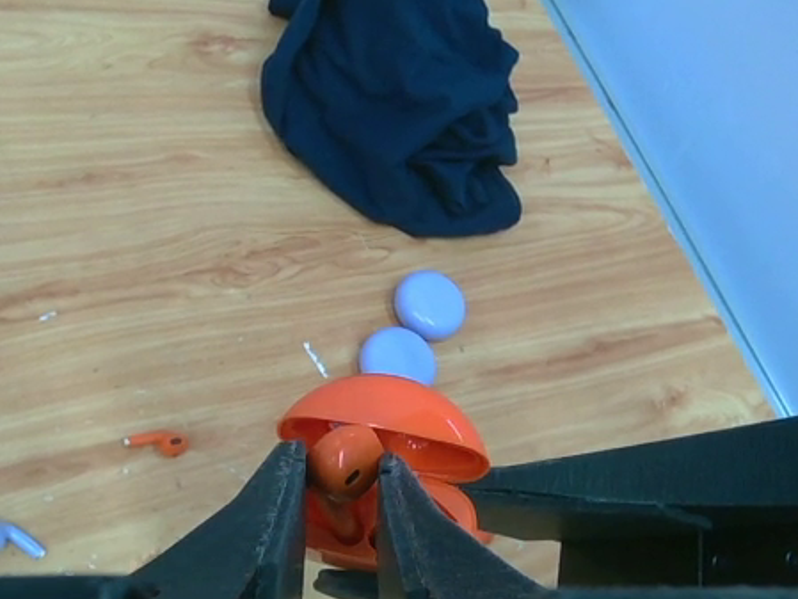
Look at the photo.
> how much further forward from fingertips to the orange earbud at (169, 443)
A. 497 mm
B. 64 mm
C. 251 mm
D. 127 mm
D. 127 mm
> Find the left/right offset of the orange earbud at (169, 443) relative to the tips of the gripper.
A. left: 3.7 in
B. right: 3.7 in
A. left: 3.7 in
